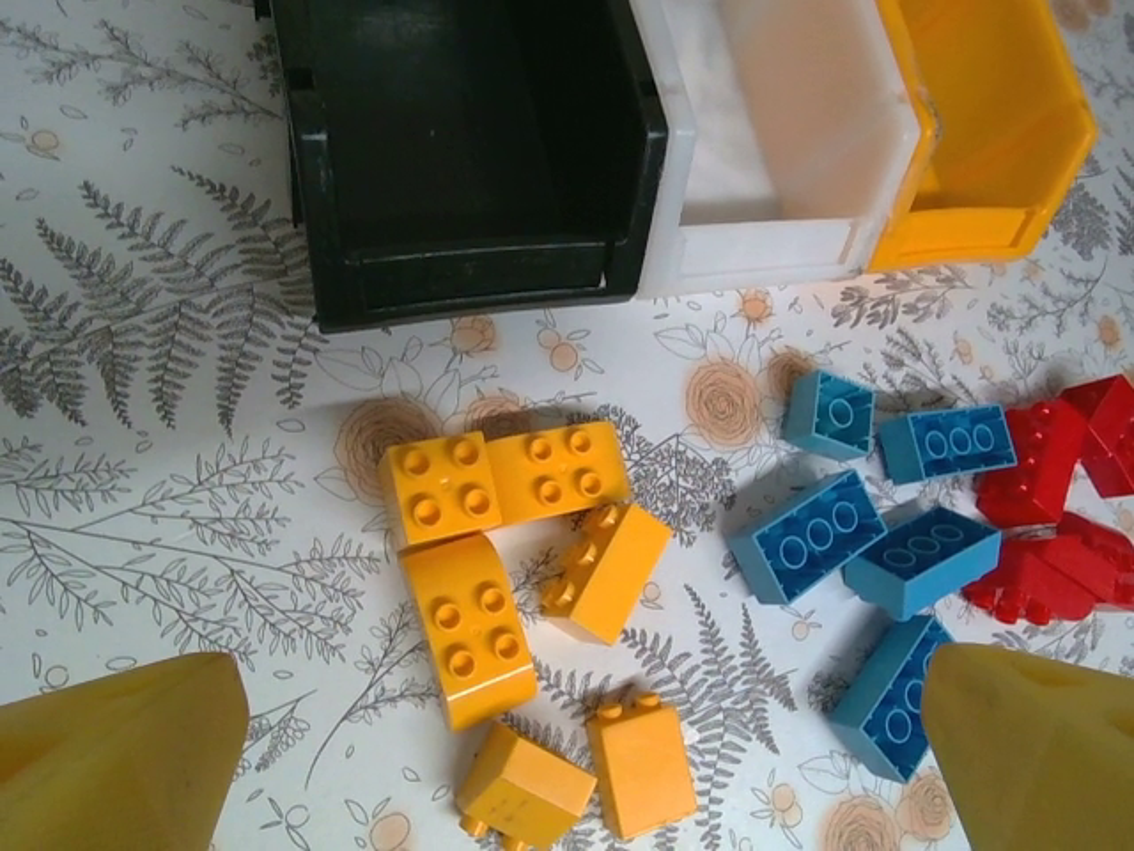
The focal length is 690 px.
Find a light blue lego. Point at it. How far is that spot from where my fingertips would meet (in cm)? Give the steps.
Where the fingertips would meet: pixel (586, 679), depth ≈ 9.4 cm
Light blue lego: pixel (876, 718), depth ≈ 28.1 cm
Ahead = object depth − fingertip depth = 28.1 − 9.4 = 18.7 cm
Right of the fingertips ≈ 12.2 cm
Down from the fingertips ≈ 8.5 cm
Total distance = √(ahead² + right² + down²) = √(18.7² + 12.2² + 8.5²) = 23.9 cm
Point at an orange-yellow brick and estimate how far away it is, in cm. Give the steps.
Pixel: (608, 568)
Opposite edges: (572, 631), (637, 507)
Size in the image = √((637 − 572)² + (631 − 507)²) = 140 px
Real size ≈ 4.9 cm
Distance from the camera = focal length × real size ÷ size in the image = 690 × 4.9 ÷ 140 = 24.2 cm
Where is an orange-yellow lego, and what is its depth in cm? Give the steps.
Pixel: (458, 580)
Opposite edges: (427, 642), (519, 615)
Size in the image = √((519 − 427)² + (642 − 615)²) = 96 px
Real size ≈ 3.2 cm
Distance from the camera = focal length × real size ÷ size in the image = 690 × 3.2 ÷ 96 = 23.0 cm
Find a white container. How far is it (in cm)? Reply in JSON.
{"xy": [789, 114], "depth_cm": 33.0}
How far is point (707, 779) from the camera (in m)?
0.270
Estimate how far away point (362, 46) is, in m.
0.286
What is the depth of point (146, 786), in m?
0.074
